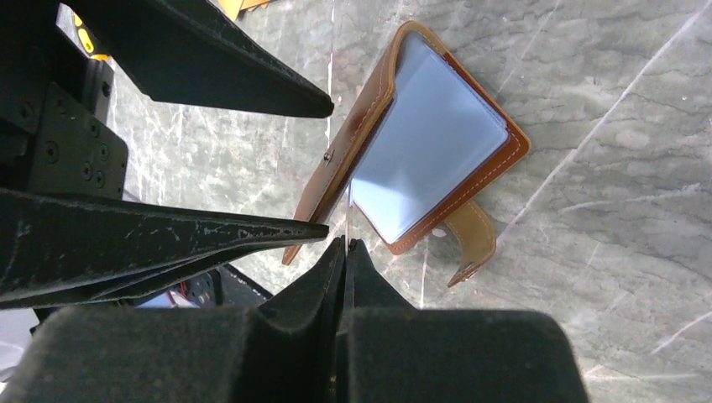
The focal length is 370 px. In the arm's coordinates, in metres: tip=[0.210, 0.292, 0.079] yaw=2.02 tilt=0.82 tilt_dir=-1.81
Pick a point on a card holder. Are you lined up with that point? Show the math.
Card holder: at (456, 211)
Where the gripper would land if lowered vertically: (418, 205)
Offset right in the picture ≈ 0.017 m
Offset up in the picture ≈ -0.002 m
Picture right, in the arm's axes = (cos(yaw), sin(yaw)) = (cos(2.02), sin(2.02)) = (-0.434, 0.901)
Picture up, in the arm's axes = (-sin(yaw), cos(yaw)) = (-0.901, -0.434)
Move = offset right * picture right + offset up * picture up = 0.017 * (-0.434, 0.901) + (-0.002) * (-0.901, -0.434) = (-0.006, 0.016) m
New position = tip + move = (0.210, 0.292) + (-0.006, 0.016) = (0.204, 0.308) m
Distance to move = sqrt((-0.006)^2 + 0.016^2) = 0.017 m
Lined up (within 0.02 m)? 0.017 < 0.02, so yes
